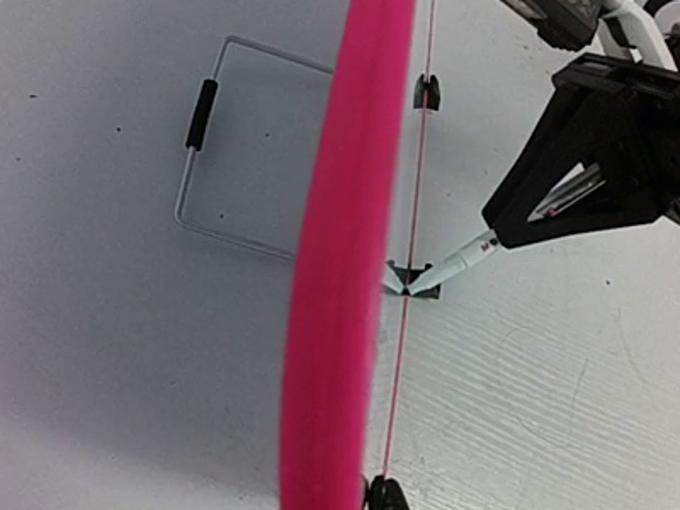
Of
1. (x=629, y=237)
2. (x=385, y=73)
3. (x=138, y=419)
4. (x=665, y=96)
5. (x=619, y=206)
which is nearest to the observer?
(x=385, y=73)

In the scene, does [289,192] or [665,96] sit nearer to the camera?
[665,96]

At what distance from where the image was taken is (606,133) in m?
0.229

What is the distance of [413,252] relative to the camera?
1.261ft

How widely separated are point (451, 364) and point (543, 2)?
0.751 feet

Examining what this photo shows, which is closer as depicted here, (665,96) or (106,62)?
(665,96)

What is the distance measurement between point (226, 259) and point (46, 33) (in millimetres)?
234

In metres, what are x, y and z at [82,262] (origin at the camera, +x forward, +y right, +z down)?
(0.324, -0.154, 0.007)

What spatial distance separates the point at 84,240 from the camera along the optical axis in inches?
13.00

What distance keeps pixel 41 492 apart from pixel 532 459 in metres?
0.293

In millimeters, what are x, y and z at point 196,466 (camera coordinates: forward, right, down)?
(297, -78, 116)

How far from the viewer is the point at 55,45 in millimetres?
380

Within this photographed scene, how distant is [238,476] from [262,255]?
135 millimetres

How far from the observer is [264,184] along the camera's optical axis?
0.378m

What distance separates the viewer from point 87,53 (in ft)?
1.263

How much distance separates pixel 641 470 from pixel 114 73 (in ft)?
1.560

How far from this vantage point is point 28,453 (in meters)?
0.274

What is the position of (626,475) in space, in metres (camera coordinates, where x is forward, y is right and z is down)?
(0.354, 0.199, 0.158)

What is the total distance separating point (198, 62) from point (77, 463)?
0.288 m

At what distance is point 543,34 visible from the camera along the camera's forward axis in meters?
0.231

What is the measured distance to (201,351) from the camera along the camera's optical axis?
12.74 inches

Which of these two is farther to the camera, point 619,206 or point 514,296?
point 514,296

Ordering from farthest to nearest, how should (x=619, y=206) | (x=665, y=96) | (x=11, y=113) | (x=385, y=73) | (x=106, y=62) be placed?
(x=106, y=62) → (x=11, y=113) → (x=619, y=206) → (x=665, y=96) → (x=385, y=73)
